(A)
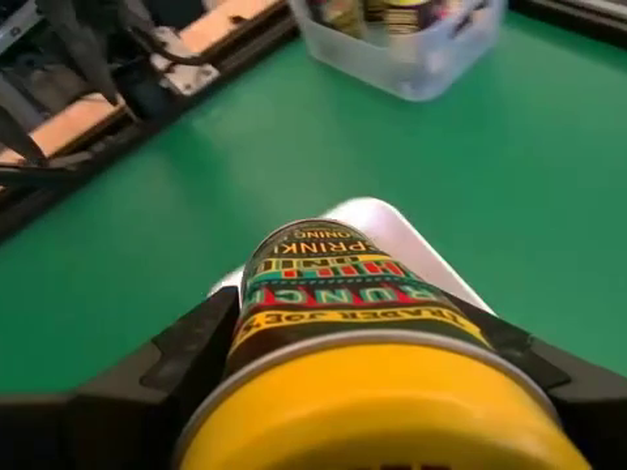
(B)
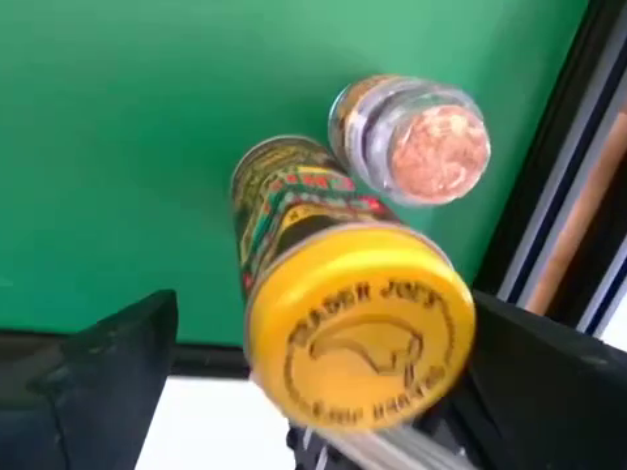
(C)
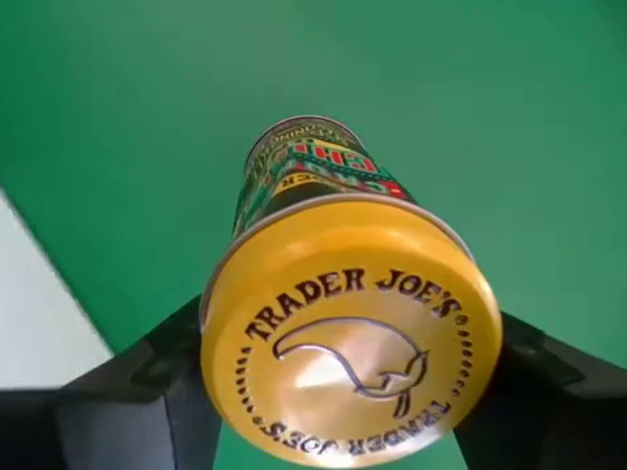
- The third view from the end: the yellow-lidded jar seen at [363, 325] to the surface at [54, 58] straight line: 30.2 centimetres.
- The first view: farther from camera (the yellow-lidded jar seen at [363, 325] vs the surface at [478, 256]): The surface at [478, 256].
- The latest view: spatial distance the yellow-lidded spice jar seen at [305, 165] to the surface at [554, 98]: 15.9 centimetres.
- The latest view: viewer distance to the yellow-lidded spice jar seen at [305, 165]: 9.4 centimetres.
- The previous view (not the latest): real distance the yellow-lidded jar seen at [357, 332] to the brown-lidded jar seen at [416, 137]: 6.9 centimetres.
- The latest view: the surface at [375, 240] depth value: 6.3 centimetres.
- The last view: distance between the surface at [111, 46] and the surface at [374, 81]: 12.7 centimetres.
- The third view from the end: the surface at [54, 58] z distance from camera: 26.8 centimetres.
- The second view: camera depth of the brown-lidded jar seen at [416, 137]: 13.0 centimetres.
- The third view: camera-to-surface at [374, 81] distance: 19.8 centimetres.
